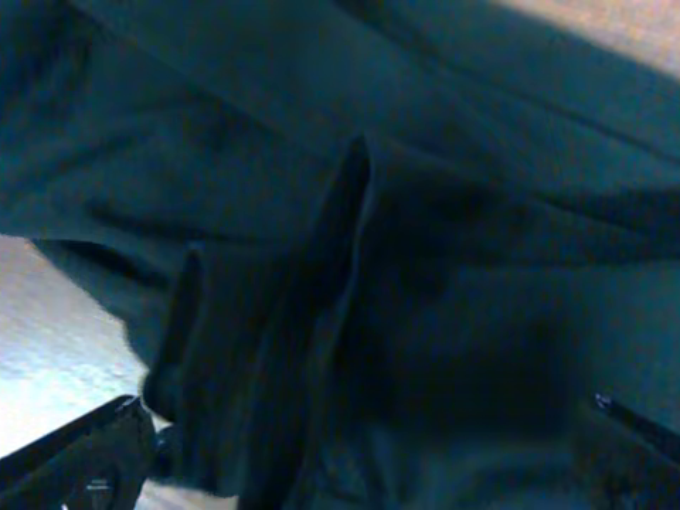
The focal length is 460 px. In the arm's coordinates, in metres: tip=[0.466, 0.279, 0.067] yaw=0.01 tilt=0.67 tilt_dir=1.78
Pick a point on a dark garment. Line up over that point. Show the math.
Dark garment: at (582, 255)
Going straight down, the gripper lands at: (391, 395)
Error right in the image ≈ 0.071 m
Error up in the image ≈ 0.050 m
Image right, in the arm's axes = (cos(yaw), sin(yaw)) = (cos(0.01), sin(0.01)) = (1.000, 0.010)
Image up, in the arm's axes = (-sin(yaw), cos(yaw)) = (-0.010, 1.000)
Move = error right * image right + error up * image up = 0.071 * (1.000, 0.010) + 0.050 * (-0.010, 1.000) = (0.070, 0.051) m
New position = tip + move = (0.466, 0.279) + (0.070, 0.051) = (0.536, 0.330) m
Distance to move = sqrt(0.070^2 + 0.051^2) = 0.087 m
Lined up before moving (within 0.02 m)? 0.087 >= 0.02, so no
